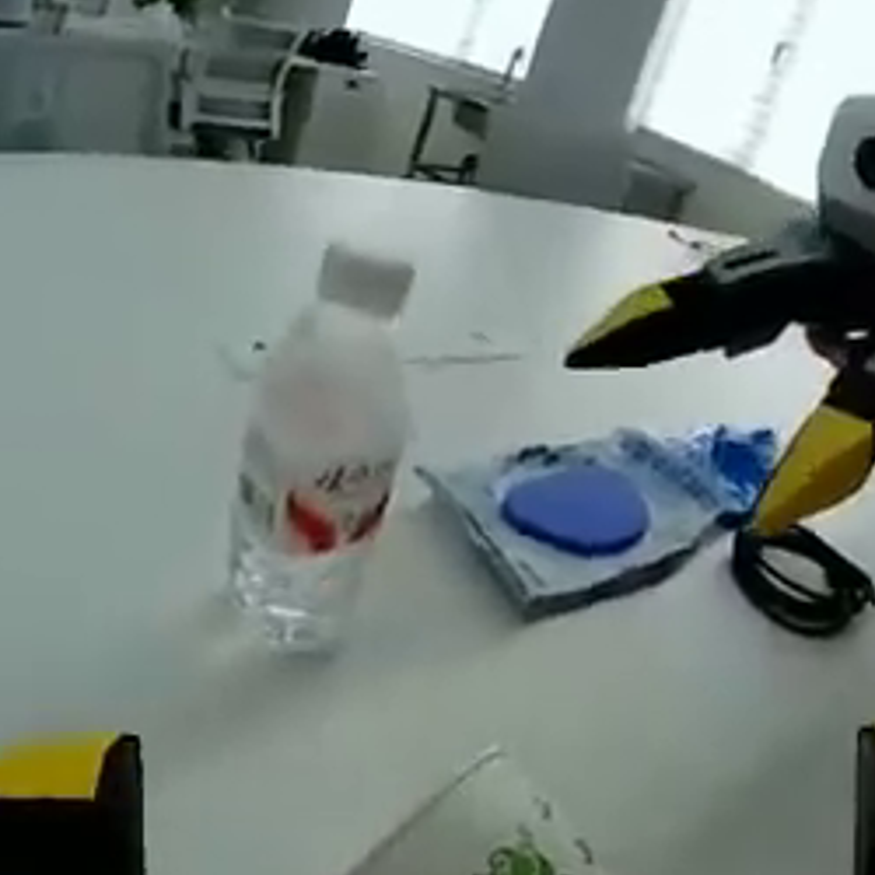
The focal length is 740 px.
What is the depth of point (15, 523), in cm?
29.7
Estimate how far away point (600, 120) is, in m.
3.005
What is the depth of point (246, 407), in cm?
45.6
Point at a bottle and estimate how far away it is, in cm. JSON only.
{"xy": [327, 432], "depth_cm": 25.1}
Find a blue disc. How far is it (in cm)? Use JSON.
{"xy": [586, 509], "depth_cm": 45.8}
